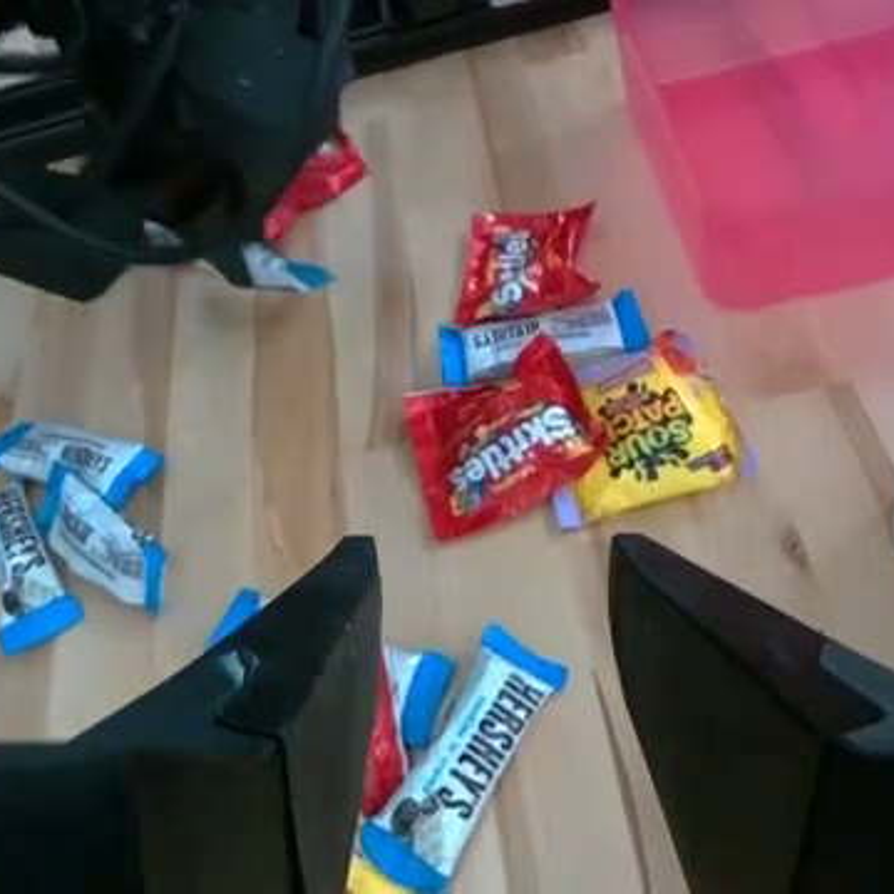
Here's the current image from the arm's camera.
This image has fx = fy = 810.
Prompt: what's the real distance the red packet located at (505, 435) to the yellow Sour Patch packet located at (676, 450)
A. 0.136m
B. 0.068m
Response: B

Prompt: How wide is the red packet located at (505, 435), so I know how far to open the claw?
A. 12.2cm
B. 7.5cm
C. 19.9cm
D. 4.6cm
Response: B

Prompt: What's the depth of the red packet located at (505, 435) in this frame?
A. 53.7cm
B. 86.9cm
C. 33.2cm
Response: C

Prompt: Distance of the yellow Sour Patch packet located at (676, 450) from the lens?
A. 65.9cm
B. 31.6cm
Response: B

